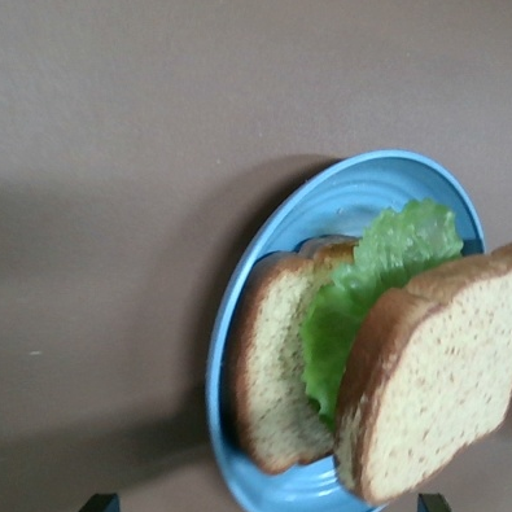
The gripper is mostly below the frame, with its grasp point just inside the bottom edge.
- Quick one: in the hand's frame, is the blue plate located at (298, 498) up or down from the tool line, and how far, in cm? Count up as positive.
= -4.4
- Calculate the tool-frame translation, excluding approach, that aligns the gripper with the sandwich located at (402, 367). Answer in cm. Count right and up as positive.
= (+4.9, +3.8)
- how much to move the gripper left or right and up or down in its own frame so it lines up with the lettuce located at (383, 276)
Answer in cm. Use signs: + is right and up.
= (+4.6, +7.3)
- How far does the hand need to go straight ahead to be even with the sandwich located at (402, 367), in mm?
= 35
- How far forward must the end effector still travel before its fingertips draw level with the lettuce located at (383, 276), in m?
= 0.066
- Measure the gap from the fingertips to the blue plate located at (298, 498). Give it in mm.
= 108
